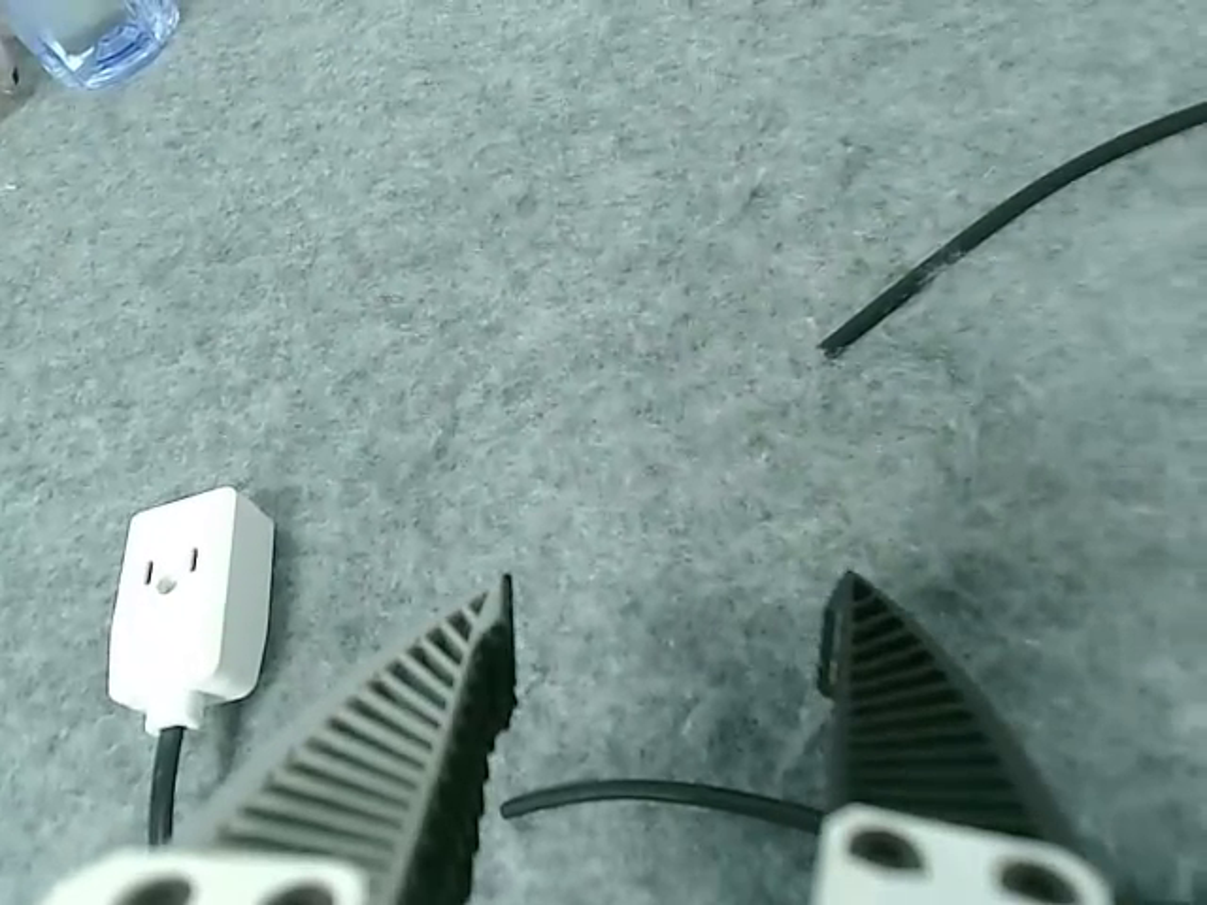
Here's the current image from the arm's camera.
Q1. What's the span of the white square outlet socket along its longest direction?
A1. 5 cm.

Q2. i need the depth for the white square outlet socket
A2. 18 cm.

